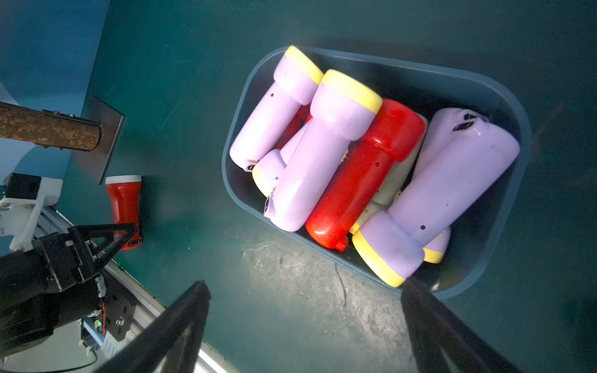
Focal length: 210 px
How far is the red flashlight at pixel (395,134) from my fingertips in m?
0.126 m
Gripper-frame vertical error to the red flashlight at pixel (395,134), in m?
up by 0.046 m
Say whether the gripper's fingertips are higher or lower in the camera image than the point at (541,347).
higher
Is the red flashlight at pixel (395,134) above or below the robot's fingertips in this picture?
above
